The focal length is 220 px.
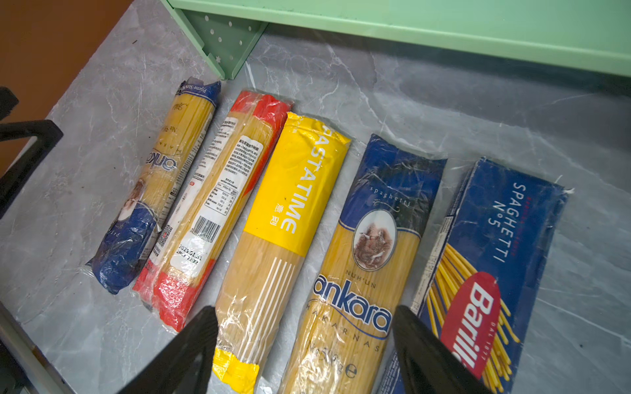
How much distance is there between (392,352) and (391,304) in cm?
4.3

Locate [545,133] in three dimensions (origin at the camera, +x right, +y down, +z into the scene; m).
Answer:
(0.246, -0.056, 0.229)

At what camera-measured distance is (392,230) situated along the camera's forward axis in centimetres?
20.8

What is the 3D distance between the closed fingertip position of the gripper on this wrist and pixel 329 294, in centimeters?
11.3

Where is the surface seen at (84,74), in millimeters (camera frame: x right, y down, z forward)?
(-487, -237, 481)

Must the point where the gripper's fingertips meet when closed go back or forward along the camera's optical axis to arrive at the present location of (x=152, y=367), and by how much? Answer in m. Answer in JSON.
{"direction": "back", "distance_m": 0.031}

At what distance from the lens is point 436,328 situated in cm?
16.7

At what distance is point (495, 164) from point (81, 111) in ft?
2.21

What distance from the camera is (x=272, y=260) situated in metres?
0.22

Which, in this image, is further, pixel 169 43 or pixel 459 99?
pixel 169 43

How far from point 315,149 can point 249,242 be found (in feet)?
0.40

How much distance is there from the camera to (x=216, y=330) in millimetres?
93

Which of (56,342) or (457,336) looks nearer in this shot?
(457,336)

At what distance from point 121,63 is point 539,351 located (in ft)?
2.42

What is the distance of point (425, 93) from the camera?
0.901ft

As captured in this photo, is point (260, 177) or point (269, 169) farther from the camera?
point (260, 177)

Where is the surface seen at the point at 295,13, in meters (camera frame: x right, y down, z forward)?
(-0.011, -0.141, 0.187)

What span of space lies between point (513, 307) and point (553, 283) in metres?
0.06

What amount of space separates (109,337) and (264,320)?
0.22 m

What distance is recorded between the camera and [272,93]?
335 mm

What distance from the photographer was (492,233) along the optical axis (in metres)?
0.18

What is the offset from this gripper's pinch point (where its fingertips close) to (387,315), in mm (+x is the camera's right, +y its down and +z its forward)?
(70, 51, 97)

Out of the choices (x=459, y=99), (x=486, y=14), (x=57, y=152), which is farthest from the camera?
(x=57, y=152)

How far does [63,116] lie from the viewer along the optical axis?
0.45 meters

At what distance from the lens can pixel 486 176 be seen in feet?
0.65

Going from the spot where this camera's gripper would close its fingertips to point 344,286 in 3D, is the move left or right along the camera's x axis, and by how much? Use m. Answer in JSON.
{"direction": "right", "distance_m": 0.034}

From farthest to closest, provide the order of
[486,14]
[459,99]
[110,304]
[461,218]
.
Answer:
1. [110,304]
2. [459,99]
3. [461,218]
4. [486,14]
